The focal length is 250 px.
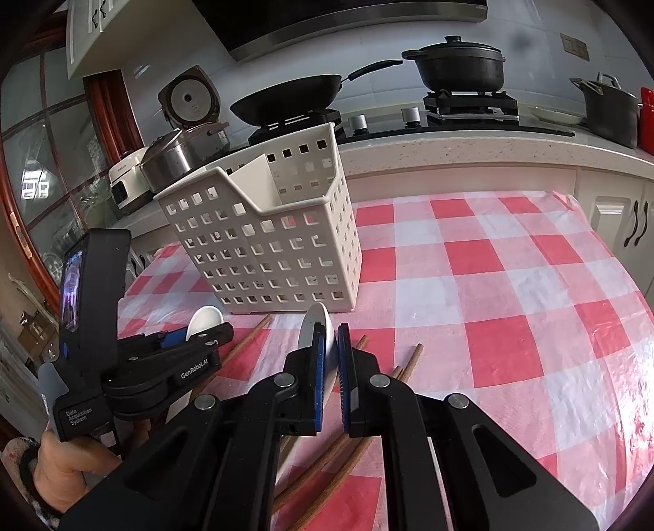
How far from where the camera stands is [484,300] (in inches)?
7.31

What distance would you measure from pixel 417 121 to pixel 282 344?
41.8 cm

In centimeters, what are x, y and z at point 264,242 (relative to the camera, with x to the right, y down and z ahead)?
(-4.8, -2.0, 18.5)

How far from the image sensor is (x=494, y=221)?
10.56 inches

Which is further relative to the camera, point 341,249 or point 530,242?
point 530,242

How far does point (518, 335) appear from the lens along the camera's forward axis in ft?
0.49

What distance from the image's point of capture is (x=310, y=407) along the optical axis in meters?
0.07

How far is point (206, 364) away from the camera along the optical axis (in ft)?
0.45

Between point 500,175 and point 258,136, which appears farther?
point 258,136

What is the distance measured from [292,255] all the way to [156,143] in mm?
782

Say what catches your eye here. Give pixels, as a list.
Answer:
- lit screen [72,292]

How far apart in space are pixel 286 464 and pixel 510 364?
165mm

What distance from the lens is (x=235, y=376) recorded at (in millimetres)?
192

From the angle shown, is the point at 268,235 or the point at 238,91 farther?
the point at 238,91

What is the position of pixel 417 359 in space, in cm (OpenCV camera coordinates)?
(6.3, 6.4, 16.3)

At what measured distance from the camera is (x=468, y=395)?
130 mm

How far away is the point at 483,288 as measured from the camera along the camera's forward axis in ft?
0.64

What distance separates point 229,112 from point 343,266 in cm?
102.0
